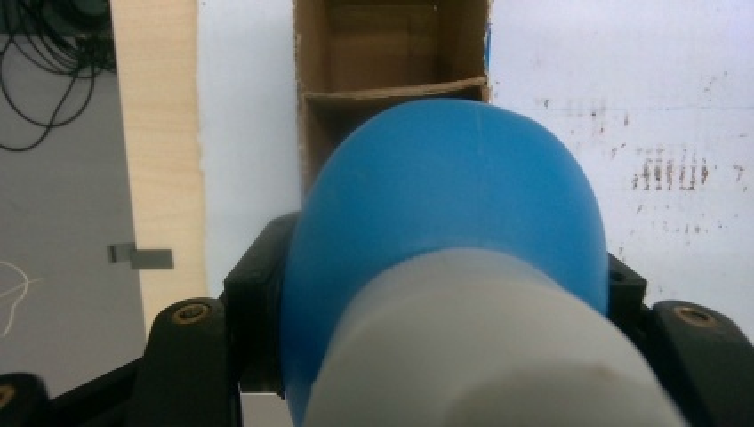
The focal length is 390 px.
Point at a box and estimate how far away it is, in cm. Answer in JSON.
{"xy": [388, 52], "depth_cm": 34.9}
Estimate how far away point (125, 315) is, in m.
1.133
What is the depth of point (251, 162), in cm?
37.9
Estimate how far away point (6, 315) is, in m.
1.139
